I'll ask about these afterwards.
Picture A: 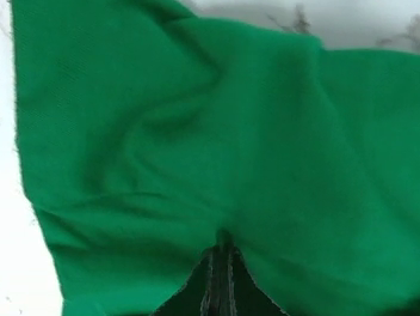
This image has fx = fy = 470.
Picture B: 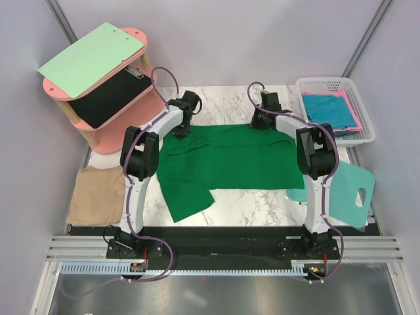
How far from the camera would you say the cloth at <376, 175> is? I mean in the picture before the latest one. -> 12.5 cm
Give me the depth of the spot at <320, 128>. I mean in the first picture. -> 12.1 cm
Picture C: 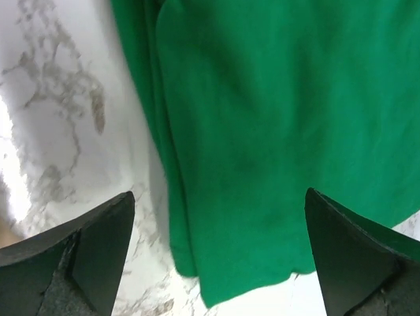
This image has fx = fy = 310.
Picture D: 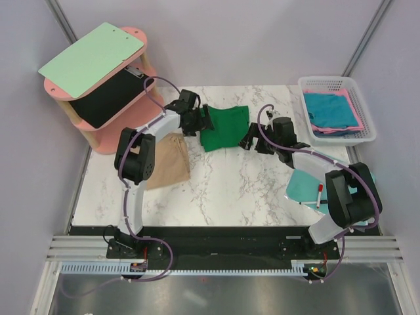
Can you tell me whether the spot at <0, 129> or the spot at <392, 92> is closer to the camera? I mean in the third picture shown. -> The spot at <0, 129>
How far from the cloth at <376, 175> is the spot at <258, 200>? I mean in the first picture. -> 3.3 cm
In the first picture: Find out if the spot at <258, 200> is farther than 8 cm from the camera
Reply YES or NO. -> YES
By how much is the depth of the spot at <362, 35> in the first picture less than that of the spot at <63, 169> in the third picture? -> 2.4 cm
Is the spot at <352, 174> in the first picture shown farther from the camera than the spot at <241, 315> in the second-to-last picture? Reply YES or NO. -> NO
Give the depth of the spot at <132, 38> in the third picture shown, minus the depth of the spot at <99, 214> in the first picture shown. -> -2.0 cm
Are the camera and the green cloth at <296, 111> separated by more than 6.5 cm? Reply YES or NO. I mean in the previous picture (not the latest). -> YES
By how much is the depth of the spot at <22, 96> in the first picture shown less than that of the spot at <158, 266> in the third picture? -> 5.8 cm
